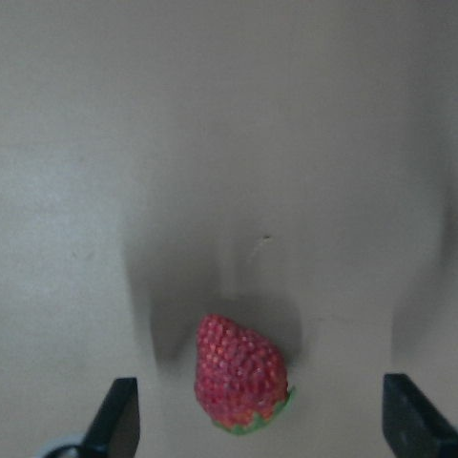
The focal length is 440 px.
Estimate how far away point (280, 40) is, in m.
0.131
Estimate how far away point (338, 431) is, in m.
0.175
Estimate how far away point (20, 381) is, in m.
0.162
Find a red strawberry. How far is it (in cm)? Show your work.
Pixel: (240, 372)
Edges: (241, 433), (245, 329)
Span in the image = √((245 − 241)² + (433 − 329)²) = 104 px
True span ≈ 3.2 cm
Distance from the camera = focal length × true span ÷ span in the image = 440 × 3.2 ÷ 104 = 13.5 cm
